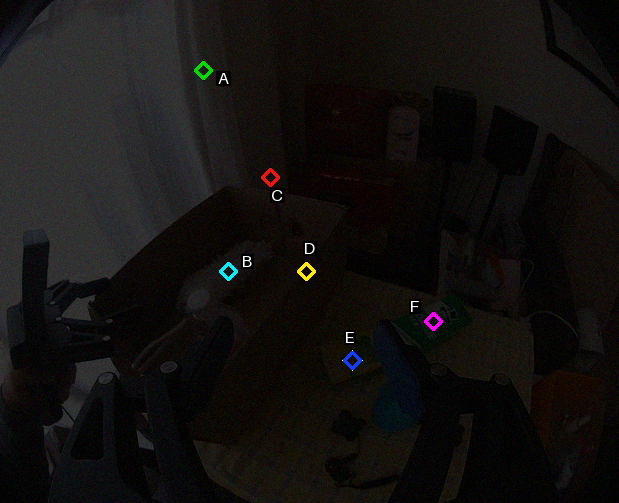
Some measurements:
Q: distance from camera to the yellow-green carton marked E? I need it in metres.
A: It's about 0.270 meters away.
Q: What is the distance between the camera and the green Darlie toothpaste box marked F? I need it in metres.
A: The depth is 0.294 meters.
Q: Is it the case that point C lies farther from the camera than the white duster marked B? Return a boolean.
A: true
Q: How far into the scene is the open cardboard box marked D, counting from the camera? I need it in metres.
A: About 0.256 meters.
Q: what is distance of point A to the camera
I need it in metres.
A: Its depth is about 0.260 meters.
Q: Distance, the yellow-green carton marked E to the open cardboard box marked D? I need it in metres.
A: Straight line: 0.127 meters.
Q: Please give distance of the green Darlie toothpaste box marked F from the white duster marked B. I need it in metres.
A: Best guess: 0.326 meters.
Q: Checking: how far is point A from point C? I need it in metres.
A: About 0.276 meters, straight-line.
